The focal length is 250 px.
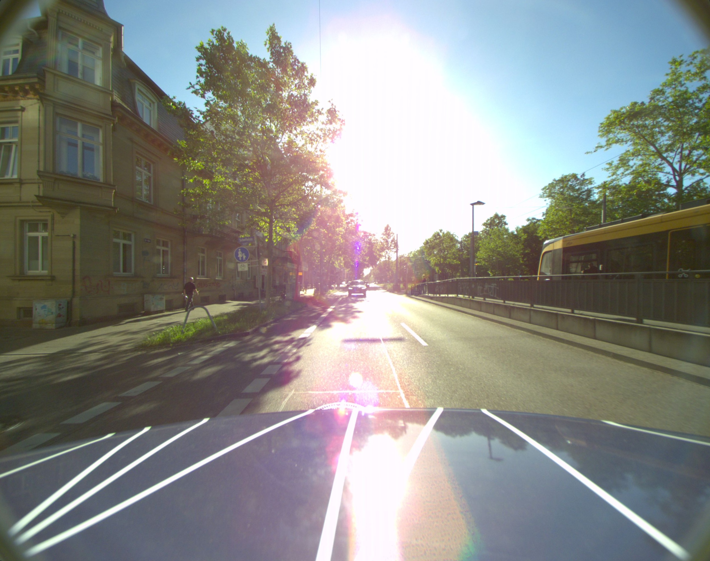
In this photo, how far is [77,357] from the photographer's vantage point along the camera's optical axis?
6.06 m

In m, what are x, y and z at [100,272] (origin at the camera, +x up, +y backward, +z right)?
(0.42, -9.50, -9.76)

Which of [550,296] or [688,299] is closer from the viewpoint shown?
[688,299]

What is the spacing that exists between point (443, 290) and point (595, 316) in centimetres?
987

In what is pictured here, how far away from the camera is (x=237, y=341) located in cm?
718

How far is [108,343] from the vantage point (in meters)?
7.16

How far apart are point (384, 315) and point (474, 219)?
611 cm

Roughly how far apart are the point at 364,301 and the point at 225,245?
10.5 metres

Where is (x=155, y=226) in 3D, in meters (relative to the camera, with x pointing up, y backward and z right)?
(2.68, -11.84, -9.54)

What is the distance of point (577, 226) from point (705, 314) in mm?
40531

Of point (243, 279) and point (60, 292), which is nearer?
point (60, 292)

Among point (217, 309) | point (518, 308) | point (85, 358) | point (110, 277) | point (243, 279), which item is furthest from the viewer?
point (243, 279)

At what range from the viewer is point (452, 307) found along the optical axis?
12746 millimetres

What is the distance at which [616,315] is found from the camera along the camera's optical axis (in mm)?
5026

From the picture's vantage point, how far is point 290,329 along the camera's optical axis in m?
8.90

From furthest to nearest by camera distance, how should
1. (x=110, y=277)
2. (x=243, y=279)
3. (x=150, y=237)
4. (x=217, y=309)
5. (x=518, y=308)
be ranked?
(x=243, y=279) → (x=217, y=309) → (x=150, y=237) → (x=110, y=277) → (x=518, y=308)

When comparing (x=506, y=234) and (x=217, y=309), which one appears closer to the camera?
(x=217, y=309)

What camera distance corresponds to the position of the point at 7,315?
8.78 m

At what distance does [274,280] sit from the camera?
29521 millimetres

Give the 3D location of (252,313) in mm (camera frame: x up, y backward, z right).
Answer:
(-1343, -10968, -4552)

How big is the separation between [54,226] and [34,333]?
3677mm

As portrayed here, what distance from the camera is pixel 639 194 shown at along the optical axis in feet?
79.0

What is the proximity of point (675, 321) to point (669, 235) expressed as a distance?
523cm
